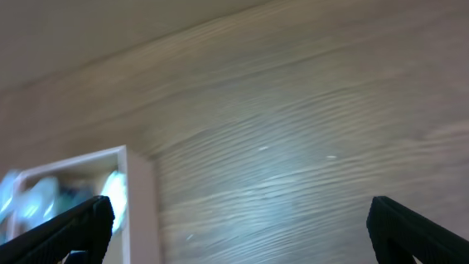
1. Is it a move to the right to line the TCP up with the box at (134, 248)? (yes/no)
No.
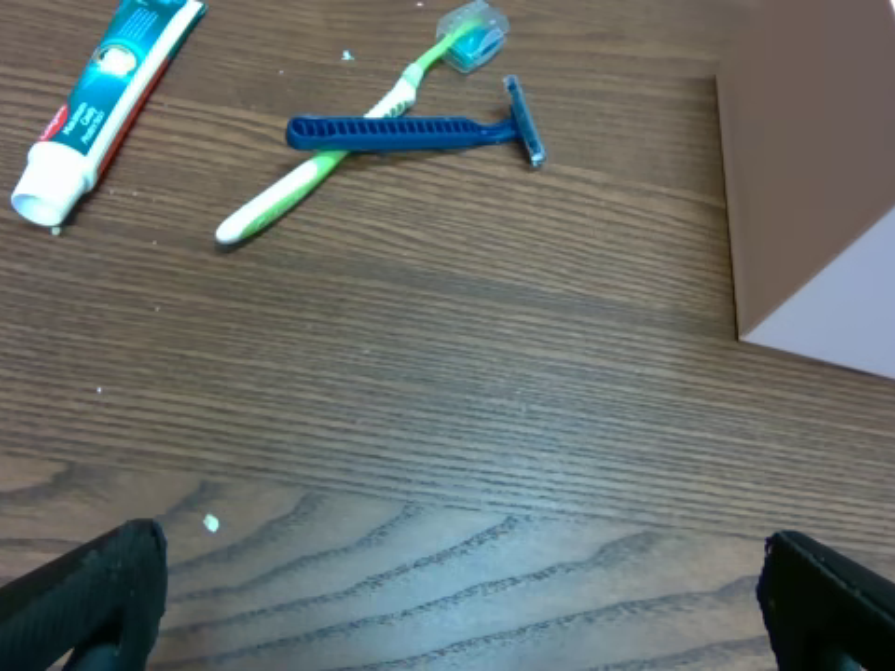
2. Is it a move to the right to line the TCP up with the box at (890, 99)? (yes/no)
Yes.
